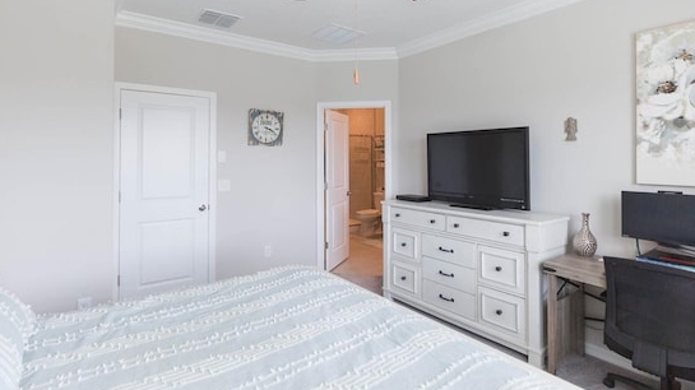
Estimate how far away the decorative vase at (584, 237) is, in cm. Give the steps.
Edge pixels: (584, 212), (584, 256)
Actual span ~ 30.1 cm
Apparent span = 256 - 212 = 44 px
Focal length ~ 380 px
Distance from the camera = focal length * actual span / apparent span = 380 * 30.1 / 44 = 260.0 cm
